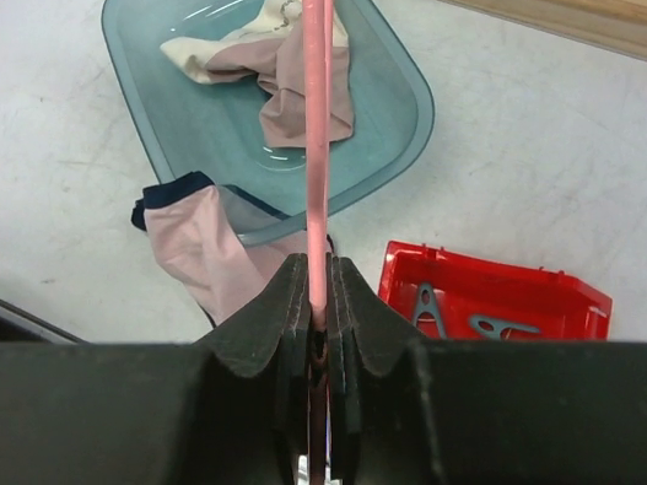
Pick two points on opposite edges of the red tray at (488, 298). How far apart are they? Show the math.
Actual span ≈ 17.9 cm
Edge pixels: (381, 282), (608, 325)
Span in the image = sqrt((608 - 381)^2 + (325 - 282)^2) = 231 px
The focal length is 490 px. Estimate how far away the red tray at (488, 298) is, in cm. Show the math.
Depth = focal length * actual span / span in the image = 490 * 17.9 / 231 = 38.0 cm
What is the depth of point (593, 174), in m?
0.444
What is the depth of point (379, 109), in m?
0.505
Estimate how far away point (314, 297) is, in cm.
10.9
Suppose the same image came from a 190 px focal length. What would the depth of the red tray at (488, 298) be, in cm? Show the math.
Depth = focal length * actual span / span in the image = 190 * 17.9 / 231 = 14.7 cm
